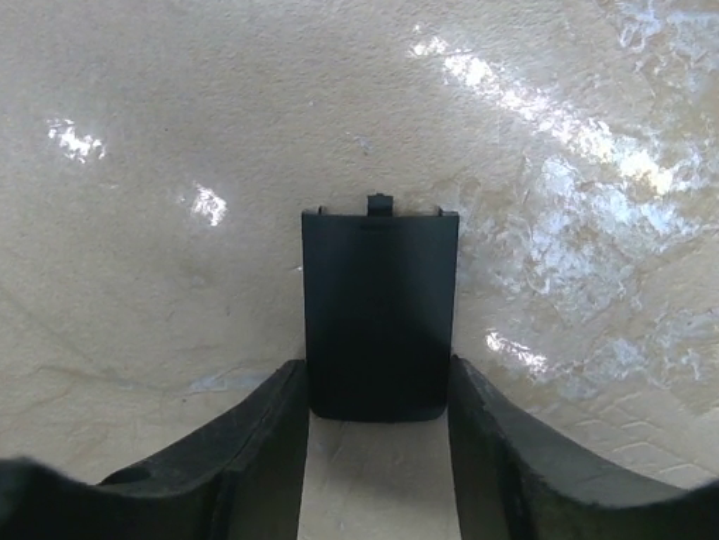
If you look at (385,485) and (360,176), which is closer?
(360,176)

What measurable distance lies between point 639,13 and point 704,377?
9.5 cm

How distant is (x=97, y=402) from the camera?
0.156 meters

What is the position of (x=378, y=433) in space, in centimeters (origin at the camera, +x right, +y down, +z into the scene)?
(0.5, 4.7, 15.5)

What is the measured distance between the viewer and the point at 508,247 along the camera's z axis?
0.139 metres

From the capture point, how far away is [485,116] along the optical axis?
0.131 m

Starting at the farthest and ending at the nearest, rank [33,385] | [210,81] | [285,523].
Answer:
1. [33,385]
2. [210,81]
3. [285,523]

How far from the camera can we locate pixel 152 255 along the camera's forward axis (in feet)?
0.472

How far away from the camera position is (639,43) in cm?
12.5

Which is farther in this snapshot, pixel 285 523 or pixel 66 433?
pixel 66 433

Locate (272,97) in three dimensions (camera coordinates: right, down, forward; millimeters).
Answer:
(-20, -40, 132)

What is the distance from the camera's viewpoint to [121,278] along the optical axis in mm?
146

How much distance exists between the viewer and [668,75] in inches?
4.99

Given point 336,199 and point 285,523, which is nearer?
point 285,523

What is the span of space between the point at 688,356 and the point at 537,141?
7.2cm

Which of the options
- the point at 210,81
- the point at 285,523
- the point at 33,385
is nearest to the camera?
the point at 285,523

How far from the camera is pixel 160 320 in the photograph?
0.149 m

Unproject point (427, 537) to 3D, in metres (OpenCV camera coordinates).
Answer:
(0.021, 0.082, 0.165)

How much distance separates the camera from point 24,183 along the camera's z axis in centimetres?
14.1

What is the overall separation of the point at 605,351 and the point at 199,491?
0.119 metres

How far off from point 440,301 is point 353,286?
22mm

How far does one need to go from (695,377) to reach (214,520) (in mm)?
138

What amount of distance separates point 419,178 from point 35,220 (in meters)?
0.097
